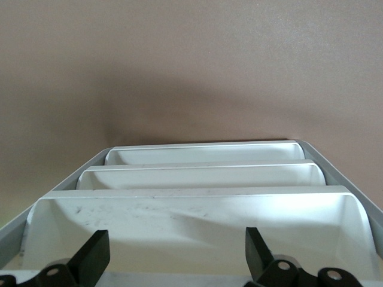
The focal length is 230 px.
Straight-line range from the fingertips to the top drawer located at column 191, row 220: 26 millimetres.
